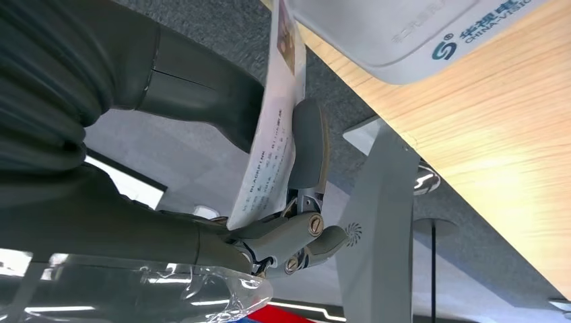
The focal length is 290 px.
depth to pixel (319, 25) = 5.0 inches.
